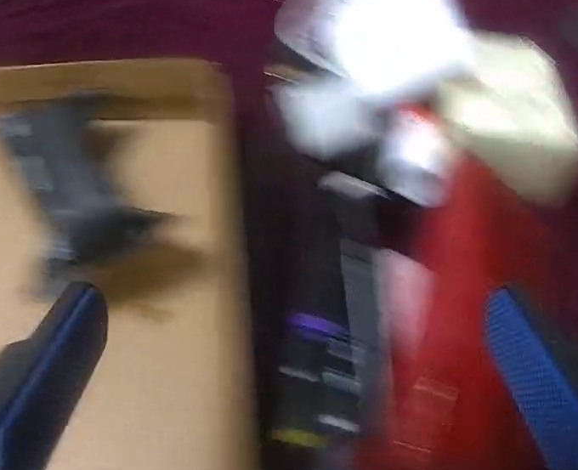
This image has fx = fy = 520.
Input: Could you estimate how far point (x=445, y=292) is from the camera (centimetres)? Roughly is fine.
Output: 19
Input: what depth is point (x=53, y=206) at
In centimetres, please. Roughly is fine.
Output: 23
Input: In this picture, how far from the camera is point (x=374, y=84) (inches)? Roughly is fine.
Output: 11
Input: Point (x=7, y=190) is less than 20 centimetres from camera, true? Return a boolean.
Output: False
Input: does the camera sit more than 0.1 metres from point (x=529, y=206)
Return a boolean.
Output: True
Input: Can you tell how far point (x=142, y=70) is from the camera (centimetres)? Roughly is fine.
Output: 30
